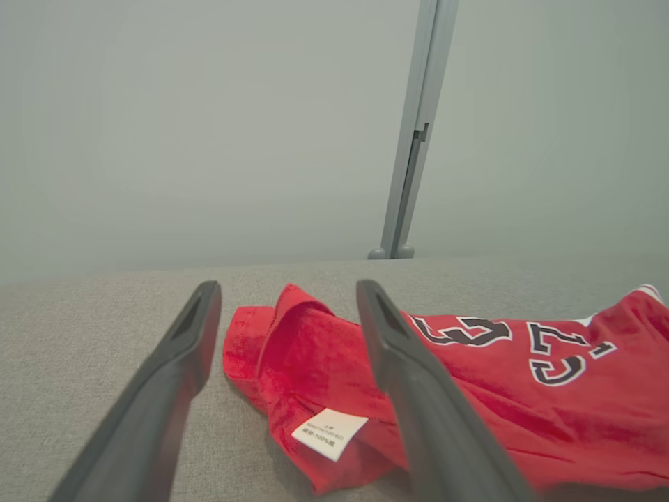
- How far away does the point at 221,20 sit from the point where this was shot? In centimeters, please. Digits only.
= 53.1
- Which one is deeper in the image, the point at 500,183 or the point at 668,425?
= point at 500,183
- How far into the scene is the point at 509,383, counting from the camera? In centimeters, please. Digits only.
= 21.3
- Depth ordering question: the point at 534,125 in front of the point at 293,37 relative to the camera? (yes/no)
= no
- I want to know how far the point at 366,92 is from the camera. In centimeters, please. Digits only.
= 63.6
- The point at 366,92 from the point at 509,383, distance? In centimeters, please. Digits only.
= 56.1
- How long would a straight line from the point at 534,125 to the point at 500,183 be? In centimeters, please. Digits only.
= 12.9
